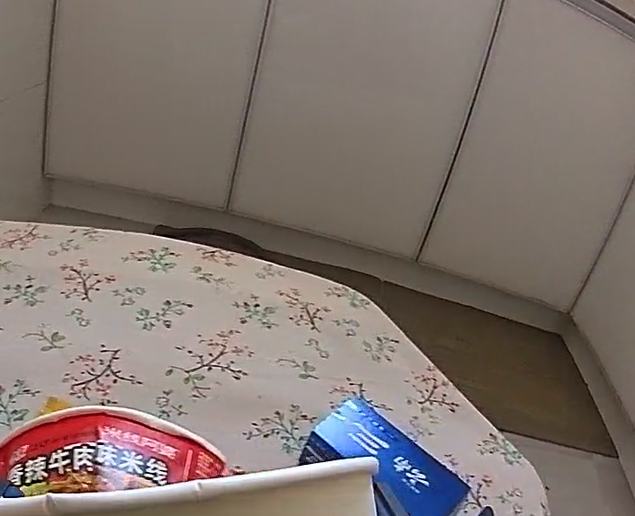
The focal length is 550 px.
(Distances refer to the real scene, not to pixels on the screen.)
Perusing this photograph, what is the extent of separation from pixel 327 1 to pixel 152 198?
535 mm

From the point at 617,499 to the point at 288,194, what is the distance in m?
0.846

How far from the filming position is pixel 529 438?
89.3cm

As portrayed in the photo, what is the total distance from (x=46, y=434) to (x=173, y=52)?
2.818 feet

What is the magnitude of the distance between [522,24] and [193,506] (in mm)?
1059

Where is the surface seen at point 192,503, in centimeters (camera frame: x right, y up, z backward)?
(-1.9, -3.9, -8.1)

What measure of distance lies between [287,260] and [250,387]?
2.488 feet

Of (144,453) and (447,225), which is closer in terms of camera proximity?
(144,453)

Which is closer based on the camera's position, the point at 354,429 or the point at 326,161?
the point at 354,429

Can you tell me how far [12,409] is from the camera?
31.6 cm

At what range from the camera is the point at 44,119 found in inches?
39.21

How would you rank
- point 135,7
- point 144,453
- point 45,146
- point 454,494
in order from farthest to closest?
point 45,146 > point 135,7 > point 454,494 > point 144,453

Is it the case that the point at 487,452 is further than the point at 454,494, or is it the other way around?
the point at 487,452

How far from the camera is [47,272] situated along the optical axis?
0.447m

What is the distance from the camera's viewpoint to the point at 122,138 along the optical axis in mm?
1030

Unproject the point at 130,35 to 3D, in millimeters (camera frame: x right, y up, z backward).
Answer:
(-322, 426, -934)

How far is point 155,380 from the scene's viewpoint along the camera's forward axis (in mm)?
379

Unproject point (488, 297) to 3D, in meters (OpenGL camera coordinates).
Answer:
(0.388, -0.076, -1.210)

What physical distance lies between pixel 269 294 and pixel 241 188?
60.3 centimetres

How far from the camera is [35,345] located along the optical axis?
1.212 feet

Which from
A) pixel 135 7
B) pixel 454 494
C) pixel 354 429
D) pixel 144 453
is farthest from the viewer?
pixel 135 7

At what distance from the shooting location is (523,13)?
916 mm

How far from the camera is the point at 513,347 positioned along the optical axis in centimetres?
114.2
